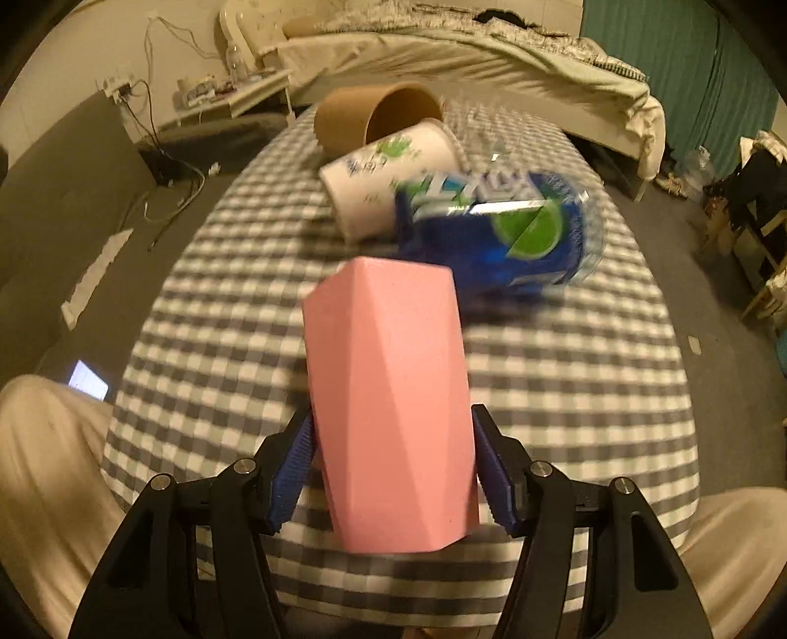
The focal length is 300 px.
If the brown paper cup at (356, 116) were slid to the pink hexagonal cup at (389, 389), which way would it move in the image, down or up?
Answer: down
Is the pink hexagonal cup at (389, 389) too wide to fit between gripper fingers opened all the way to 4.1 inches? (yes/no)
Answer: no
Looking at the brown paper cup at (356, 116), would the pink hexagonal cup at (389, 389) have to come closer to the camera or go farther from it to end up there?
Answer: farther
